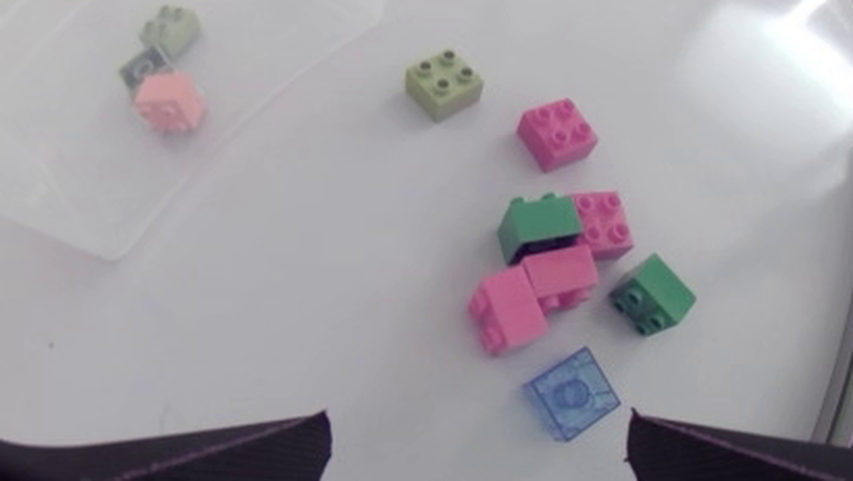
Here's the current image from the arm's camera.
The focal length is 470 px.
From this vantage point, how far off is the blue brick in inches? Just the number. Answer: 7.9
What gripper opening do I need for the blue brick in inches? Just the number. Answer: 1.4
